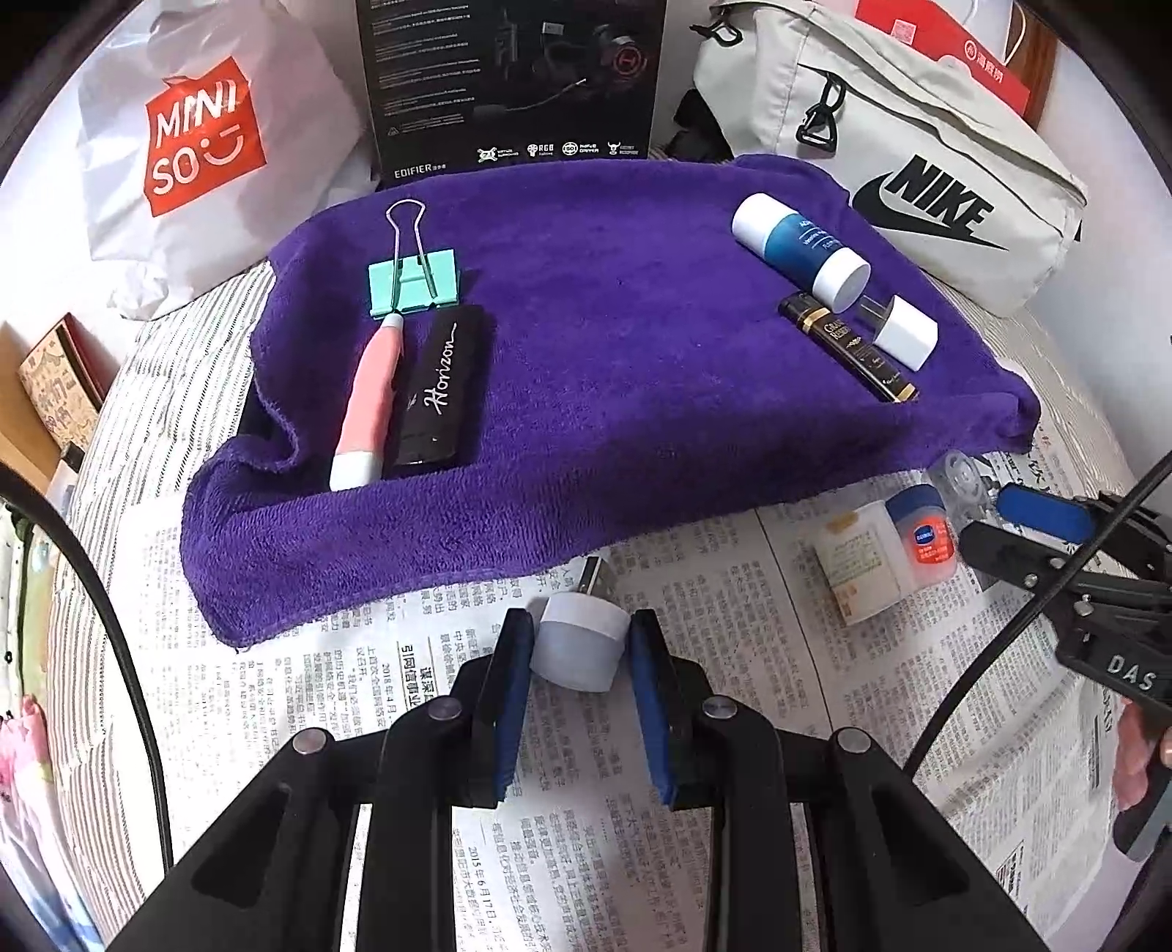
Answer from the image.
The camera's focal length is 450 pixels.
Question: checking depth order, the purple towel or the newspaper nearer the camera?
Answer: newspaper

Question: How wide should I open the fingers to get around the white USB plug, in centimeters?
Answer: 2.2

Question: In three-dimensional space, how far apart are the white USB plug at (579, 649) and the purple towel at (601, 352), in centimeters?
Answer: 11.6

